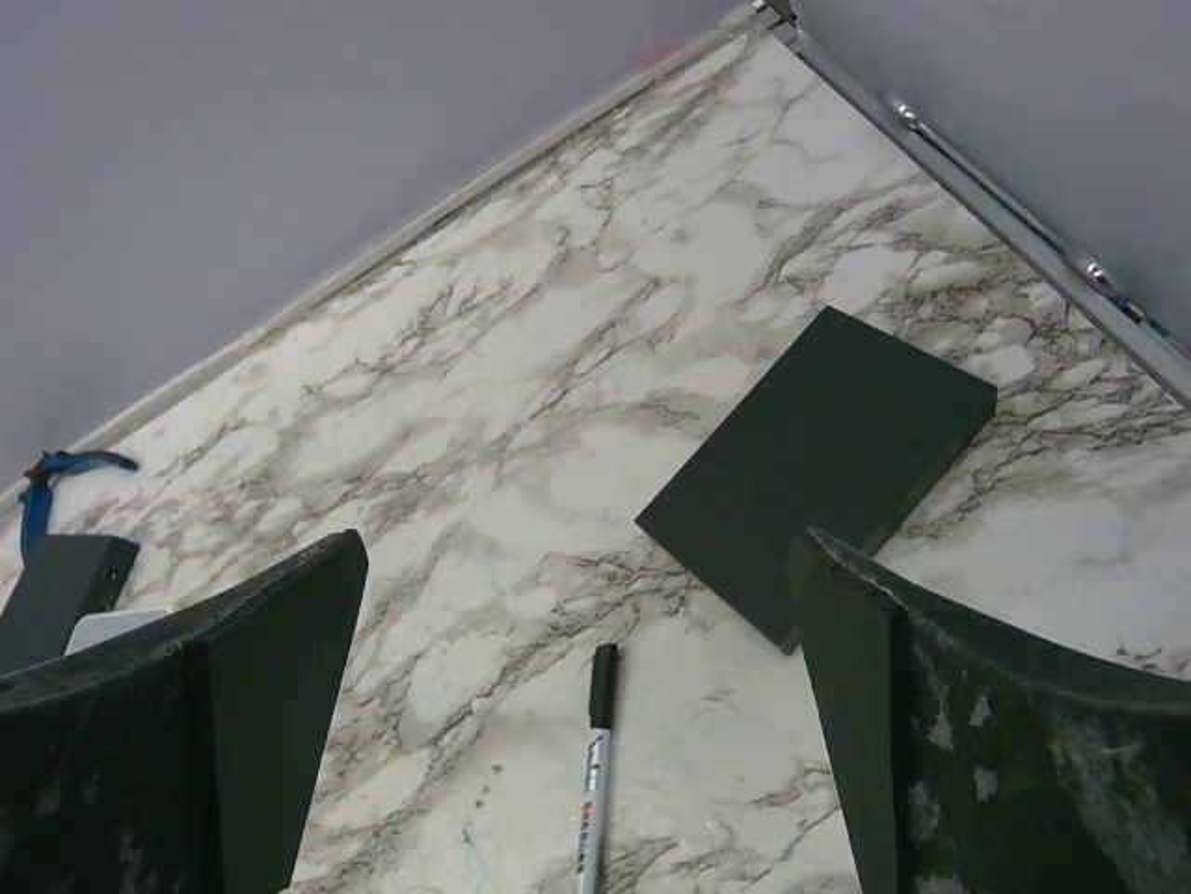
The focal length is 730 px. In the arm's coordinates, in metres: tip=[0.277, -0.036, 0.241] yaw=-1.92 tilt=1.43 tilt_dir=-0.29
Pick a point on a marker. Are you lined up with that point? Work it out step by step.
Marker: at (592, 814)
Going straight down, the gripper lands at: (796, 735)
Gap right in the picture ≈ -0.098 m
Gap up in the picture ≈ -0.029 m
Picture right, in the arm's axes = (cos(yaw), sin(yaw)) = (cos(-1.92), sin(-1.92)) = (-0.342, -0.940)
Picture up, in the arm's axes = (-sin(yaw), cos(yaw)) = (0.940, -0.342)
Move = gap right × picture right + gap up × picture up = -0.098 × (-0.342, -0.940) + (-0.029) × (0.940, -0.342) = (0.006, 0.102) m
New position = tip + move = (0.277, -0.036) + (0.006, 0.102) = (0.283, 0.066) m
Length of the move = √(0.006² + 0.102²) = 0.102 m
Lined up (within 0.02 m)? 0.102 ≥ 0.02, so no
